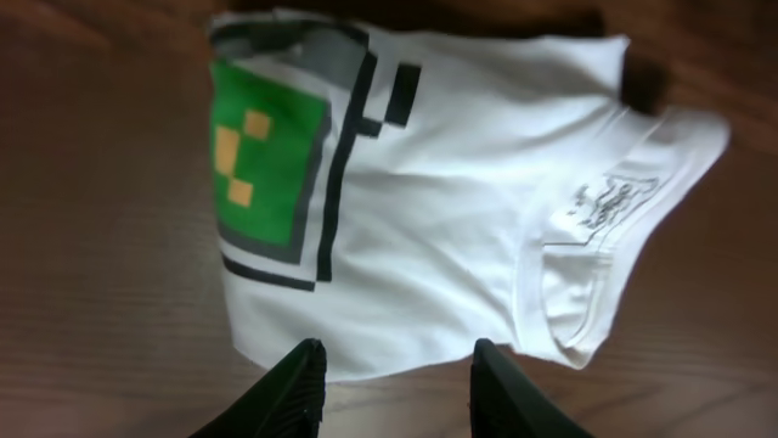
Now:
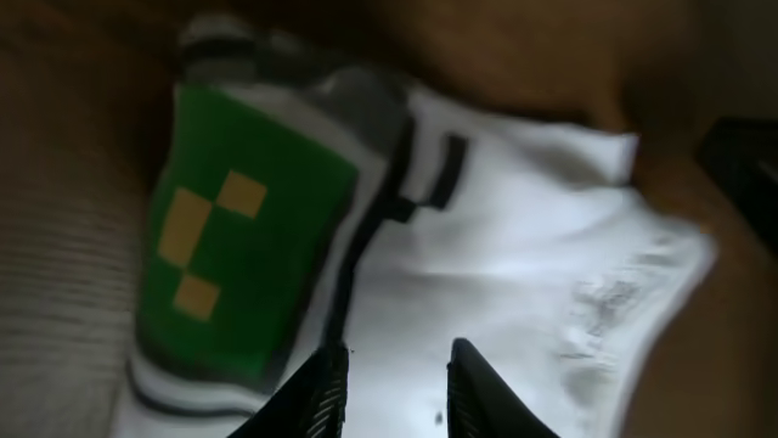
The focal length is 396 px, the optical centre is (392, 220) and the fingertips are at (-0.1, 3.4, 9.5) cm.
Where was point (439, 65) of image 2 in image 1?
[452, 1]
